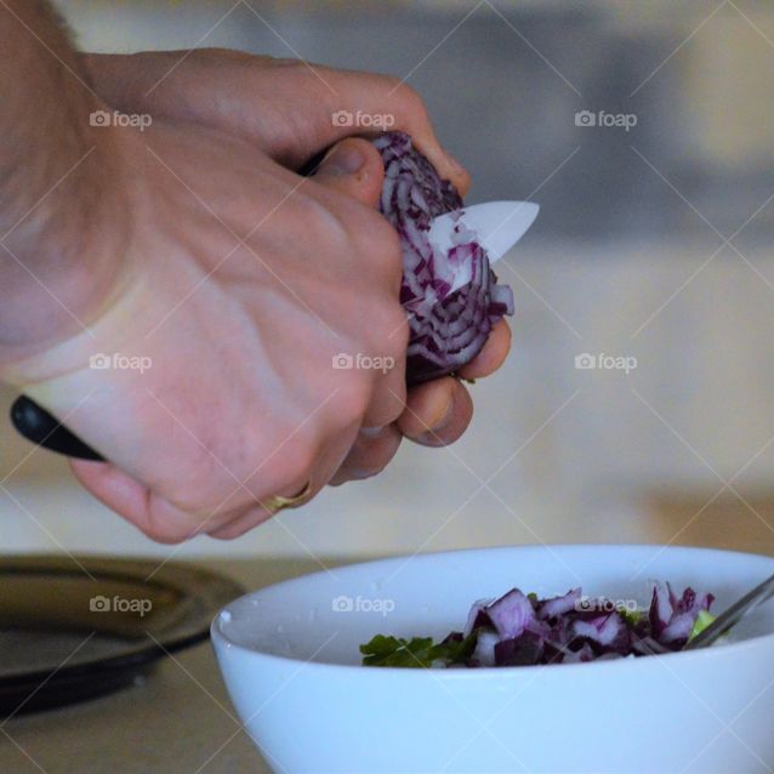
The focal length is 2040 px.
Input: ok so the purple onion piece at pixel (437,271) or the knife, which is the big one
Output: Looks like the knife.
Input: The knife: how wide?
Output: The knife: about 2.2 centimeters.
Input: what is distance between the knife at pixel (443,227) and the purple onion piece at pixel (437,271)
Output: My estimate is 1.5 centimeters.
